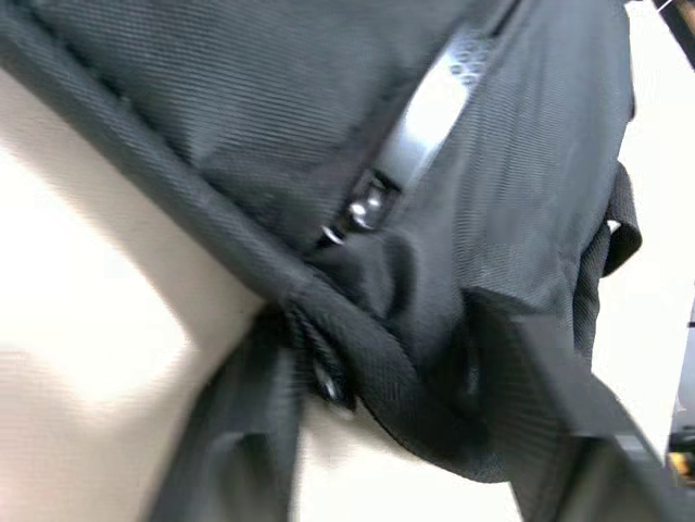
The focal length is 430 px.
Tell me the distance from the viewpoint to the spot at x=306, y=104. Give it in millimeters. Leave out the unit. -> 84
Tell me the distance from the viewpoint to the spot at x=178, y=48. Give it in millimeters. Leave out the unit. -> 71
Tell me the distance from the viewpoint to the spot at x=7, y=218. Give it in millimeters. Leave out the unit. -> 74
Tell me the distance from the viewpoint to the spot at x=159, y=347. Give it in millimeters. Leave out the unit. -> 82
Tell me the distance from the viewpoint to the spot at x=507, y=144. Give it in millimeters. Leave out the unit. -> 119
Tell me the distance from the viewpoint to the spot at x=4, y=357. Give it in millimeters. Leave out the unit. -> 69
